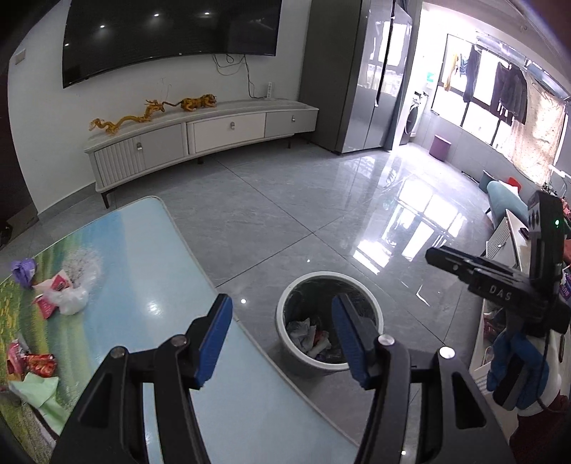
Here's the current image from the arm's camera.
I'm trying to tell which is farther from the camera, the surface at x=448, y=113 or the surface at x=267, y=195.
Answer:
the surface at x=448, y=113
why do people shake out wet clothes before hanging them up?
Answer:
it helps get the wrinkles out and lets them dry more evenly.
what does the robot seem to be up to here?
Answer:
it looks like it's tidying up, probably clearing crumpled bits off the table into a bin.
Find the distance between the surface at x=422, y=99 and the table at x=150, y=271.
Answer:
around 151.7 inches
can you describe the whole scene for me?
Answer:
it's a bright room with shiny grey floor tiles, a long table with colourful crumpled items on the left, and a round white container on the floor. a low white cabinet with a golden-orange ornament runs along the back wall next to a tall grey appliance. black gripper parts show at the bottom and right, and clothes hang by a window at the back.
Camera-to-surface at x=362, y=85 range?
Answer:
around 54.5 inches
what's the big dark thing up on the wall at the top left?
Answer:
that's a flat-screen tv mounted on the wall.
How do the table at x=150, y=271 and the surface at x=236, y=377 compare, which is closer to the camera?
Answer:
the surface at x=236, y=377
